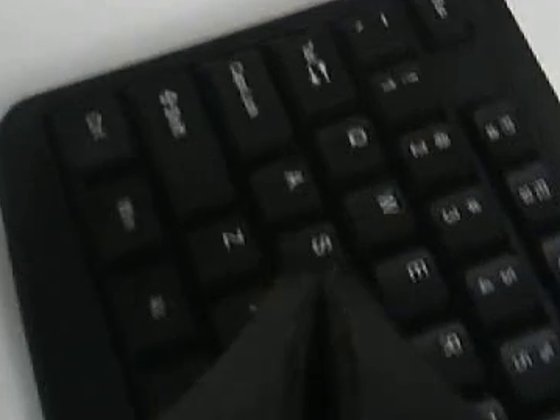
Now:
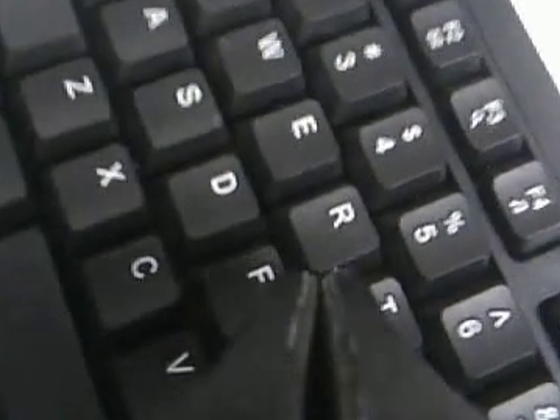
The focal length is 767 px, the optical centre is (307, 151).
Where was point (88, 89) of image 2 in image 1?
[240, 241]
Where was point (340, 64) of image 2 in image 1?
[446, 218]
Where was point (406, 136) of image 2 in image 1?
[503, 279]
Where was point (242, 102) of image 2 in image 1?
[365, 250]
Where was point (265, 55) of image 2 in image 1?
[385, 211]
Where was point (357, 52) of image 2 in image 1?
[460, 207]
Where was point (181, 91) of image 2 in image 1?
[315, 240]
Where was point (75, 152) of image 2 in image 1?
[231, 292]
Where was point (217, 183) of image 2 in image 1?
hidden
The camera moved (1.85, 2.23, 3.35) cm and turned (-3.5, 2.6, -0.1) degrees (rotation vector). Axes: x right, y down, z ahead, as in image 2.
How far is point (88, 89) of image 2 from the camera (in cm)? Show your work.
Match in image 1: (240, 241)
Lens distortion: small
Without the rotation = (240, 241) rotated by (3.5, -2.6, 0.1) degrees = (205, 194)
Disparity in x = 205 - 88 = 117 px
Pixels from centre = 205 - 307 = -102 px
Depth = (focal length * move right - pixels from centre * move ahead) / disparity = (767 * 1.85 - (-102) * 3.35) / 117 = (1418.95 - (-341.7)) / 117 = 1760.65 / 117 = 15.0 cm
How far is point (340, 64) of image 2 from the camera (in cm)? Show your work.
Match in image 1: (446, 218)
Lens distortion: small
Without the rotation = (446, 218) rotated by (3.5, -2.6, 0.1) degrees = (410, 171)
Disparity in y = 171 - 64 = 107 px
Pixels from centre = 171 - 151 = 20 px
Depth = (focal length * move down - pixels from centre * move ahead) / disparity = (767 * 2.23 - 20 * 3.35) / 107 = (1710.41 - 67) / 107 = 1643.41 / 107 = 15.4 cm
